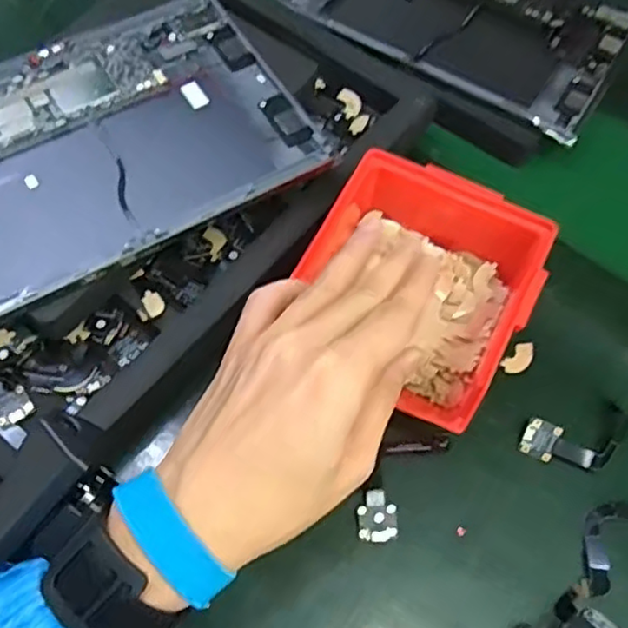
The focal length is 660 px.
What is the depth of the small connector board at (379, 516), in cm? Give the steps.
Opposite edges: (377, 488), (377, 544)
Real size ≈ 3.1 cm
Size in pixels = 544 - 488 = 56 px
Depth = focal length × real size / size in pixels = 660 × 3.1 / 56 = 36.5 cm
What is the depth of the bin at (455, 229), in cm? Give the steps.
Opposite edges: (519, 206), (401, 411)
Real size ≈ 13.9 cm
Size in pixels = √((519 - 401)² + (411 - 206)²) = 237 px
Depth = focal length × real size / size in pixels = 660 × 13.9 / 237 = 38.7 cm
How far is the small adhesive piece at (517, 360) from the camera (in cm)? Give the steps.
Opposite edges: (532, 343), (505, 375)
Real size ≈ 2.6 cm
Size in pixels = √((532 - 505)² + (375 - 343)²) = 42 px
Depth = focal length × real size / size in pixels = 660 × 2.6 / 42 = 40.9 cm
